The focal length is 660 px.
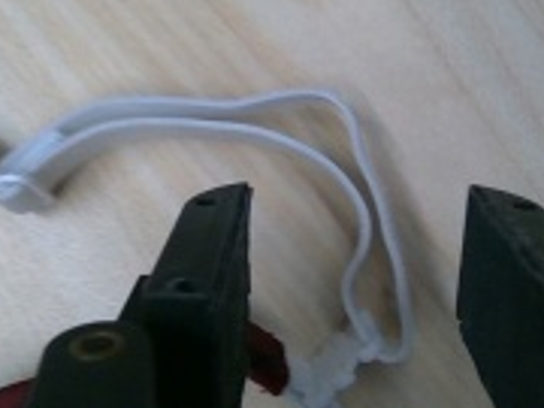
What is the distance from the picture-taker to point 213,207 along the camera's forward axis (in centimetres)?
9.1

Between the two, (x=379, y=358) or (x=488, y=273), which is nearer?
(x=488, y=273)

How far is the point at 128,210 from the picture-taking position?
0.130 m

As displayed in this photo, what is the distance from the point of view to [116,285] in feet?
0.425

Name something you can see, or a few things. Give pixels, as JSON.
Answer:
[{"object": "thin white elastic strap", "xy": [258, 122]}]

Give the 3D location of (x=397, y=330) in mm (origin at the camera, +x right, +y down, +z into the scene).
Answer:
(24, 24, 126)

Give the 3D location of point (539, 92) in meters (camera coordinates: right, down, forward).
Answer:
(0.052, -0.022, 0.126)

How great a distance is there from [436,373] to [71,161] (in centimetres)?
8.1

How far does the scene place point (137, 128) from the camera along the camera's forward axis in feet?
0.417

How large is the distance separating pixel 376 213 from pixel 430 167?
0.045 feet

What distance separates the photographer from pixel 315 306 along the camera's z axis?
12.7 cm

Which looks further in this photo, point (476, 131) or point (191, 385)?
point (476, 131)

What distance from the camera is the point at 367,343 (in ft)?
0.407

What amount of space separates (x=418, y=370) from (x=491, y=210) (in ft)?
0.160

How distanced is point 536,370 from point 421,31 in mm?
75

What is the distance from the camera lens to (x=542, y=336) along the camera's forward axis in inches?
2.82

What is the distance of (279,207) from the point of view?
128 mm
